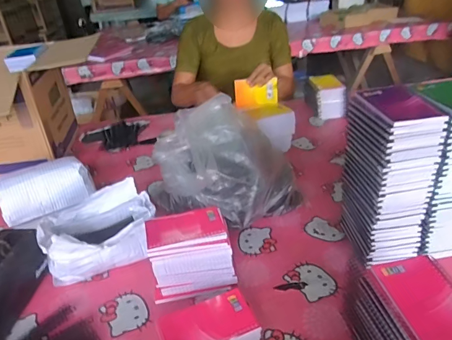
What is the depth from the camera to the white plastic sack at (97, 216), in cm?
70.7
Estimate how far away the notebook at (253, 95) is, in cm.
118.7
